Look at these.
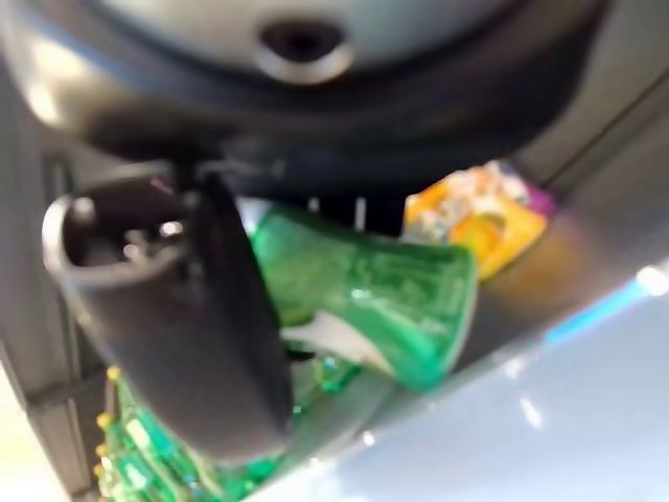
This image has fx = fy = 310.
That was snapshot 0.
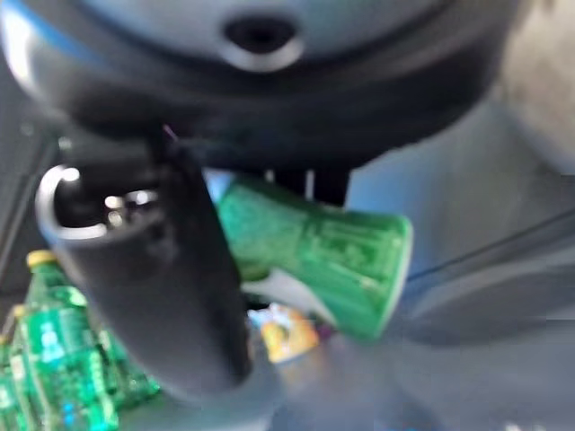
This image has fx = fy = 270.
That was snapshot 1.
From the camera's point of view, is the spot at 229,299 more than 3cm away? Yes.
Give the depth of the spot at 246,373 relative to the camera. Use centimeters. 8.2cm.
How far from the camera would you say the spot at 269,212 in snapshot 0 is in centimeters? 8.1cm.
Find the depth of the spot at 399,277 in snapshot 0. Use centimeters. 7.8cm.
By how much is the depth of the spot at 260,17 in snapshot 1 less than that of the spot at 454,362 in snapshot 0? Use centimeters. 4.8cm.
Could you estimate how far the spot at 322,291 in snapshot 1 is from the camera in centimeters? 8.3cm.
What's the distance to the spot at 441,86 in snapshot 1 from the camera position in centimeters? 4.8cm.
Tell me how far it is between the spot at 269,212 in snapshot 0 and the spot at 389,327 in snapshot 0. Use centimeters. 4.2cm.
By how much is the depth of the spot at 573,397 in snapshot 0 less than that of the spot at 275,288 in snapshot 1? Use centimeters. 2.2cm.
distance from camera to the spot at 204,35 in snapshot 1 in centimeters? 3.9cm.
